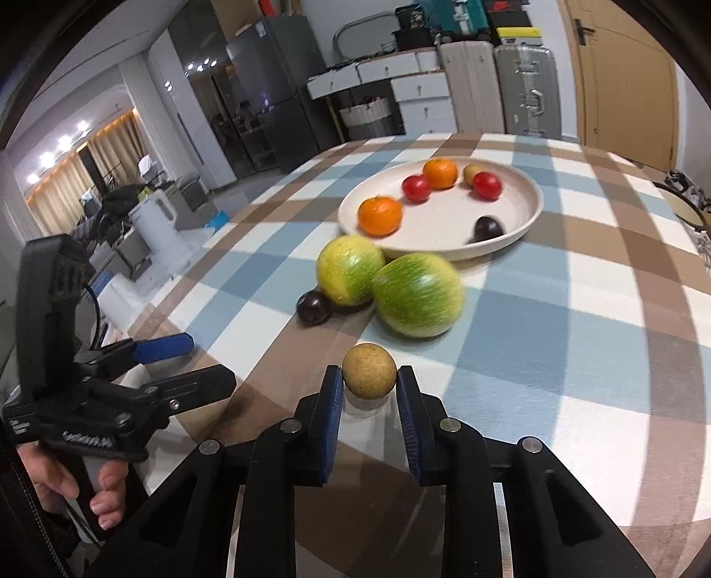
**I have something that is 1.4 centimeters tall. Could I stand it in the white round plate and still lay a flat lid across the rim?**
Yes

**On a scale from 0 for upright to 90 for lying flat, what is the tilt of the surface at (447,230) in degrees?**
90

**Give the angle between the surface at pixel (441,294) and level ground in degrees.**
51

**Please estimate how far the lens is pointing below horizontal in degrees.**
41

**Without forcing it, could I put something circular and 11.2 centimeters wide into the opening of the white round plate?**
Yes

